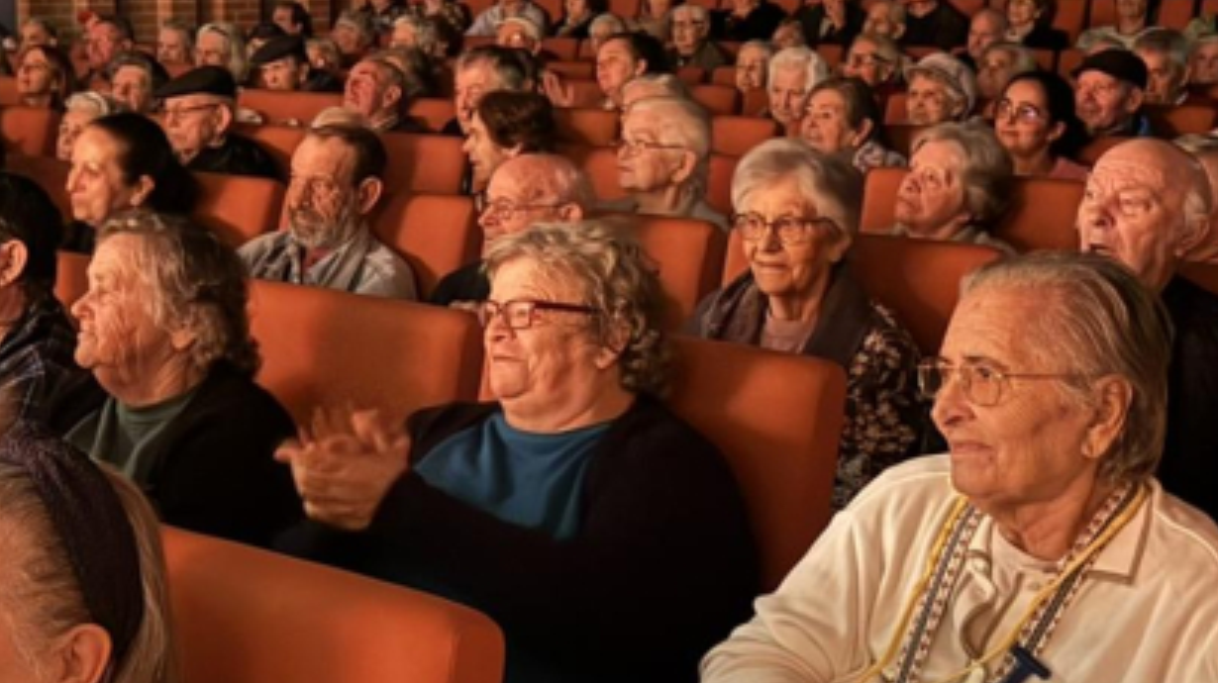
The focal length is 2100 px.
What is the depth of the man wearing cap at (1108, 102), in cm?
581.2
